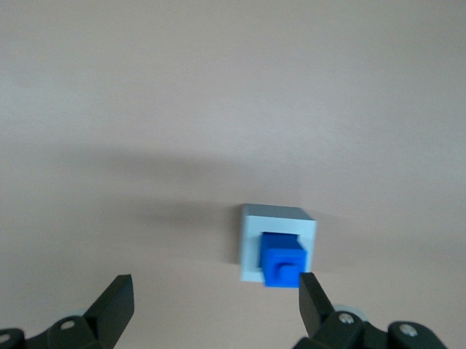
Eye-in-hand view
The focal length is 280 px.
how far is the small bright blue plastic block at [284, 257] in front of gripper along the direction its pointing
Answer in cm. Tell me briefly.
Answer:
About 15 cm, forward only.
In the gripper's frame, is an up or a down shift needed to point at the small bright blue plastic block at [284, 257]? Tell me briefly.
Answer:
Move down.
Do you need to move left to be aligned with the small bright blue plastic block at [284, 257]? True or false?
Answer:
False.
